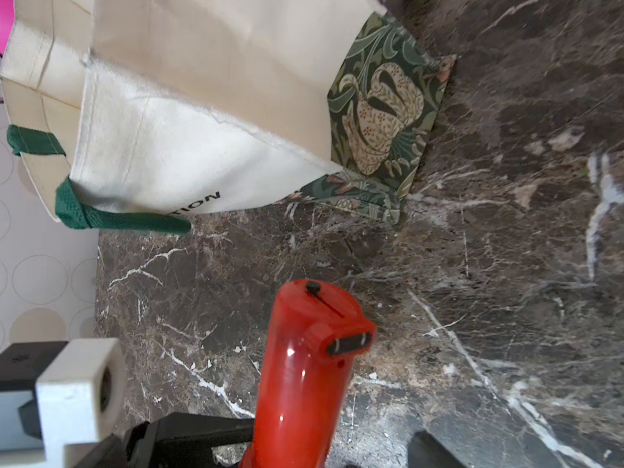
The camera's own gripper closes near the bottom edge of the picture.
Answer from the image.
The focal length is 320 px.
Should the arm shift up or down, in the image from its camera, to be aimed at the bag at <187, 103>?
up

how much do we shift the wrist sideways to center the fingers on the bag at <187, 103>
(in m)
left: 0.037

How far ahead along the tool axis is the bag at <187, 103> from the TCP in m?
0.098

